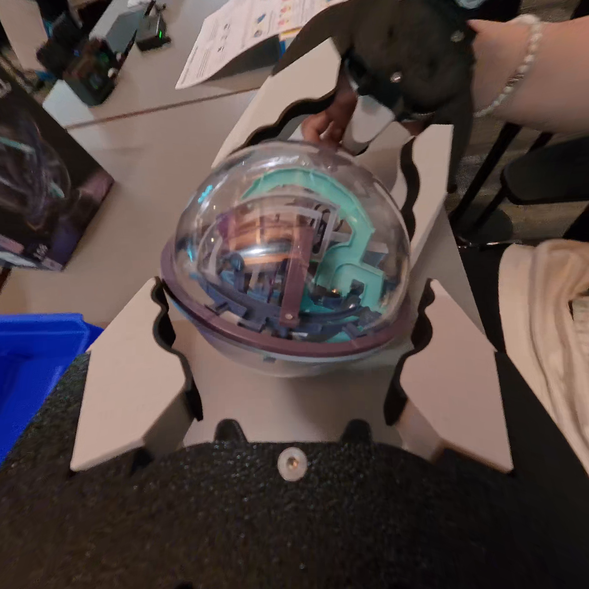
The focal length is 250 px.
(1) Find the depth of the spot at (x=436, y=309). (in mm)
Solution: 101 mm
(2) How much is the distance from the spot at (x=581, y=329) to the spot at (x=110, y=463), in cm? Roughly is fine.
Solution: 37 cm
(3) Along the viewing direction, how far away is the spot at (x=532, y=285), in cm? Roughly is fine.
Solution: 27 cm
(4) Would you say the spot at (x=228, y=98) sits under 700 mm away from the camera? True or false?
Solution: True
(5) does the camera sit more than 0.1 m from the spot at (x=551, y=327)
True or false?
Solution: True
